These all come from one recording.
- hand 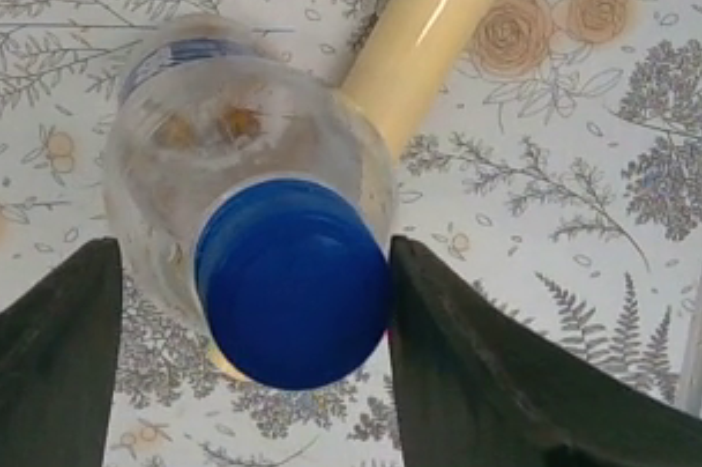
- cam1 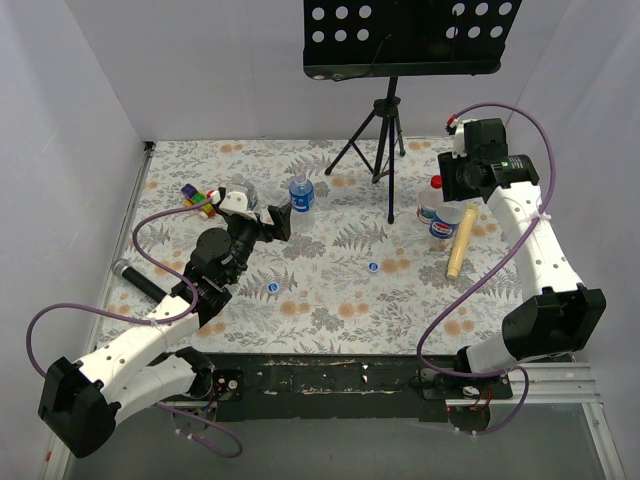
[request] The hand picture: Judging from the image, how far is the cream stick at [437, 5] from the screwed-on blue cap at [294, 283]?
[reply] about 22.3 cm
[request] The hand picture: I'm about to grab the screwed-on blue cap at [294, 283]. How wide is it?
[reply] about 2.9 cm
